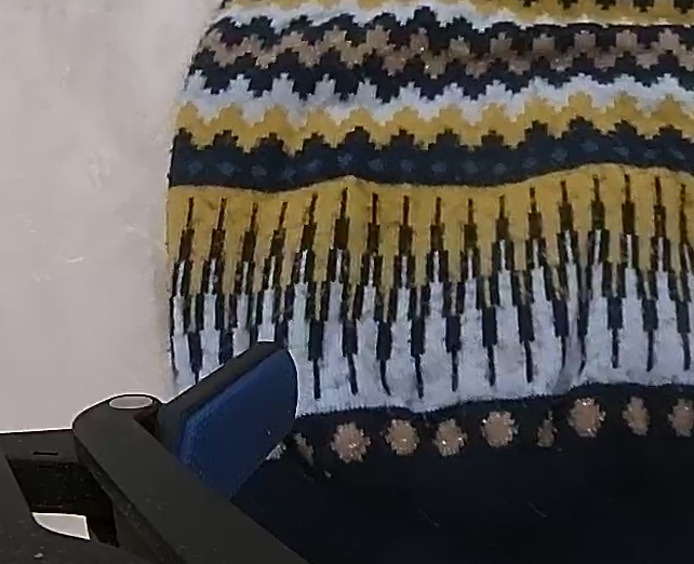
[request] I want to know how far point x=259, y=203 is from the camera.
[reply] It's 27.7 cm away.
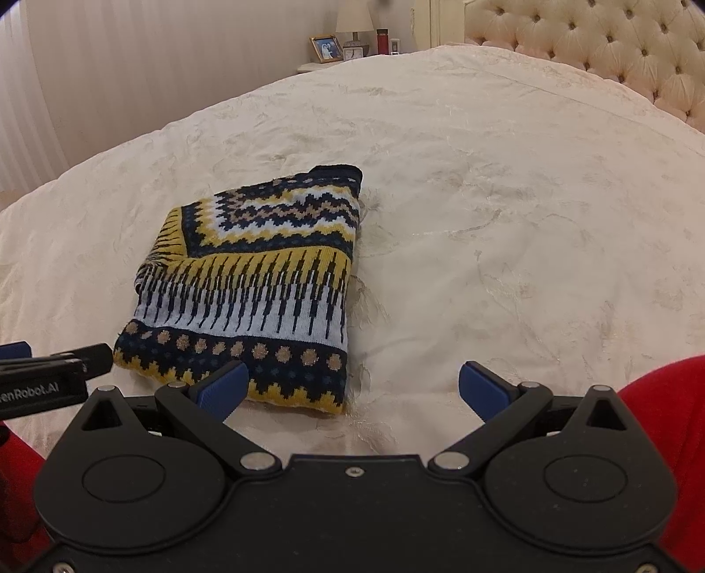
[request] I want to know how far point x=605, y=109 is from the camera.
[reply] It's 62.3 cm away.
